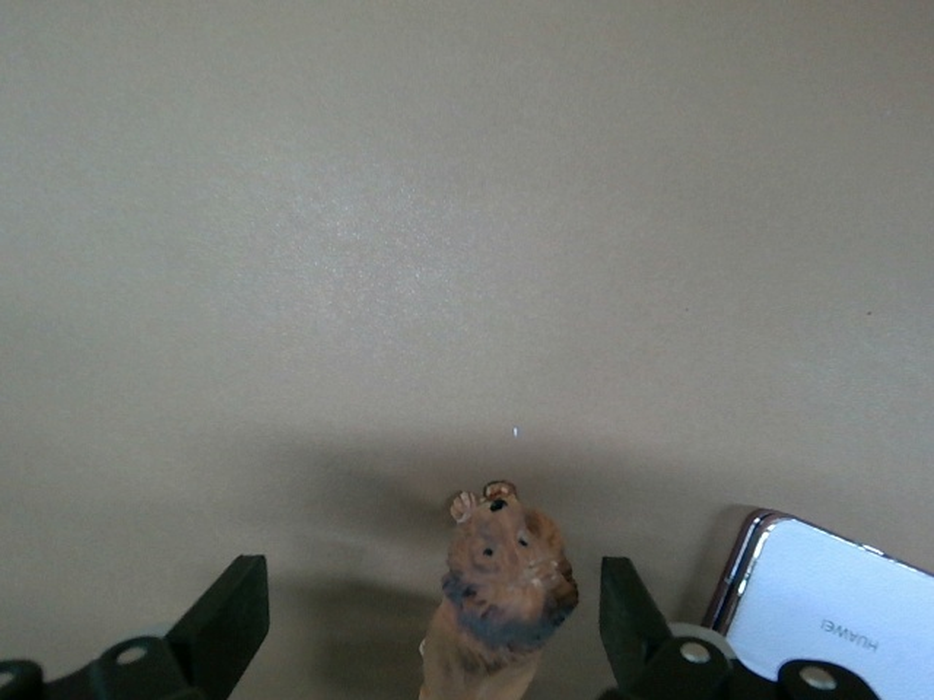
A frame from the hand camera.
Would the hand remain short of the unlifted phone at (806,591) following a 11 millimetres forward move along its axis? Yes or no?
yes
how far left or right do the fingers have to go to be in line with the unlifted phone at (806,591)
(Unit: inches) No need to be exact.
right: 5 inches
